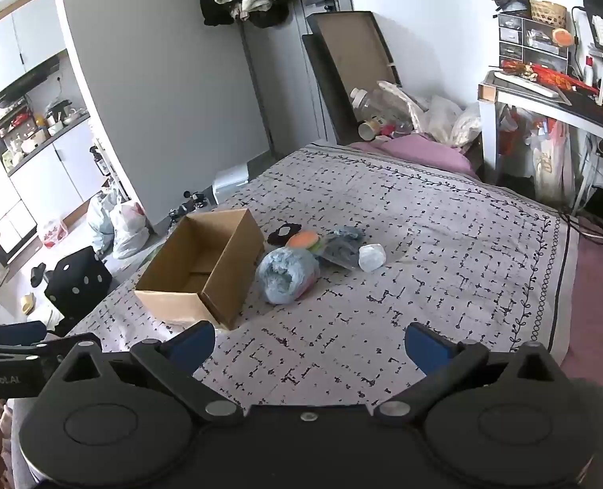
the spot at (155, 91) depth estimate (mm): 1212
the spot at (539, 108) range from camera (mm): 393
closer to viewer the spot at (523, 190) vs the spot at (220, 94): spot at (523, 190)
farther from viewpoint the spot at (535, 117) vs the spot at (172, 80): spot at (172, 80)
